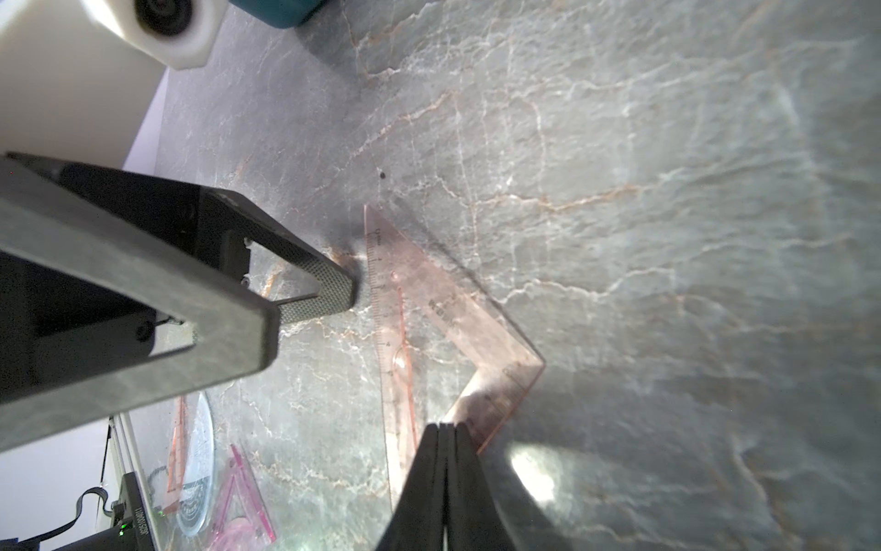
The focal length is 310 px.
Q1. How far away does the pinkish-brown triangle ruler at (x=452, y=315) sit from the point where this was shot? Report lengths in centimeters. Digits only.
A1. 10.8

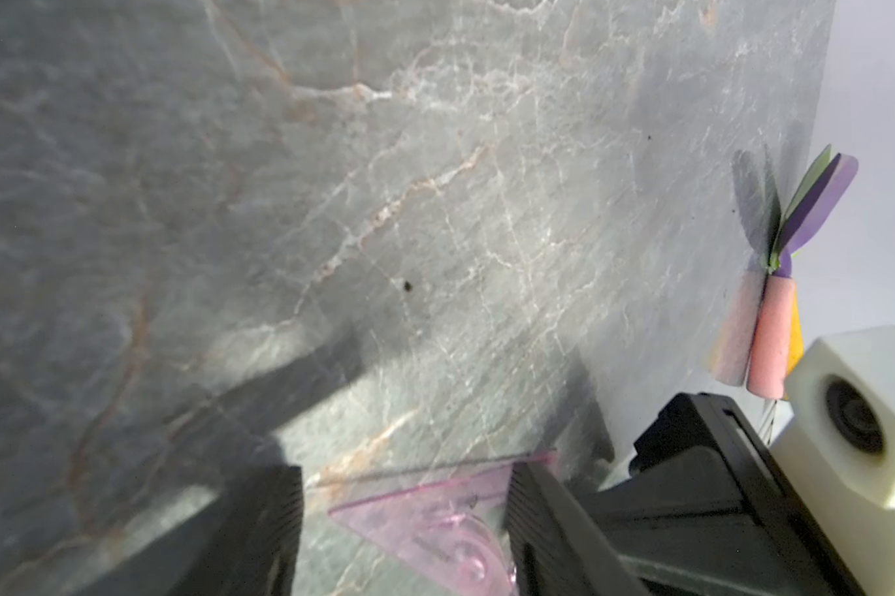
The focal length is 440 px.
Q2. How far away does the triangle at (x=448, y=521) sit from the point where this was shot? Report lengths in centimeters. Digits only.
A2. 14.0

